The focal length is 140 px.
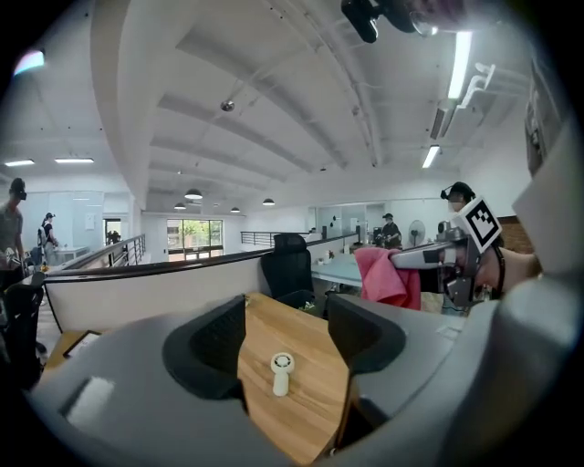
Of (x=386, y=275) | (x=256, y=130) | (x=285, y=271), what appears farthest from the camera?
(x=256, y=130)

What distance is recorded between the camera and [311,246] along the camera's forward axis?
5.282 ft

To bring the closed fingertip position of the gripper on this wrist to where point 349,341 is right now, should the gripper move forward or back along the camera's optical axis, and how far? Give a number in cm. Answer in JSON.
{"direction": "back", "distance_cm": 4.9}

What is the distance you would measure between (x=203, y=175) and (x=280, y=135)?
128.20 inches

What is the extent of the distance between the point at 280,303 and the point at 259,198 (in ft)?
20.252

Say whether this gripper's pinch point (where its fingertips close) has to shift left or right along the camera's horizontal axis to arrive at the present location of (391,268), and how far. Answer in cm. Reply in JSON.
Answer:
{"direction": "right", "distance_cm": 16.0}

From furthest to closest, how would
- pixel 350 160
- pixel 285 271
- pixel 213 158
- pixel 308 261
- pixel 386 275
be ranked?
1. pixel 350 160
2. pixel 213 158
3. pixel 308 261
4. pixel 285 271
5. pixel 386 275

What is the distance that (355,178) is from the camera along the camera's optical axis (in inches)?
186.13

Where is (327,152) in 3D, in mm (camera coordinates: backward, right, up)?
(-3749, 1197, 2365)

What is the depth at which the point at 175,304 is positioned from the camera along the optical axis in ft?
1.806

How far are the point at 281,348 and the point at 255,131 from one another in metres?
4.152

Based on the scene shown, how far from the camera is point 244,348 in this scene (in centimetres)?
41.5

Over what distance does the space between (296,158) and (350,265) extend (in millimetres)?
4372

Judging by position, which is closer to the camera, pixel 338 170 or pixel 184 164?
pixel 184 164

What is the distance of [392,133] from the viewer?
2529 mm

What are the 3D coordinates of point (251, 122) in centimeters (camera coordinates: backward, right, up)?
(-274.5, -86.5, 260.0)

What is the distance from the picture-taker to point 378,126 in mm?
2388

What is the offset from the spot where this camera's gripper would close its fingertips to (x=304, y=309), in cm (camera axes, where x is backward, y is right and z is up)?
(-80.6, 11.4, -52.2)

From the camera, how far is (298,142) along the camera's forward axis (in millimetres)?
3677

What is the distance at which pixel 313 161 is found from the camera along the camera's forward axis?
4.897m

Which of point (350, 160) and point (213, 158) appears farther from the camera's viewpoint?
point (350, 160)

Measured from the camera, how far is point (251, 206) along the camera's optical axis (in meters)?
6.525

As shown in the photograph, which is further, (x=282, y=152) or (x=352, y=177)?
(x=352, y=177)

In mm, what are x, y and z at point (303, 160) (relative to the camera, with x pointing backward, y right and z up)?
(-4811, 596, 2662)

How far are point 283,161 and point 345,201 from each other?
2.771 m

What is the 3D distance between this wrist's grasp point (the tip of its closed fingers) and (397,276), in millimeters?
178

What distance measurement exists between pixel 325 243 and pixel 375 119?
289.7cm
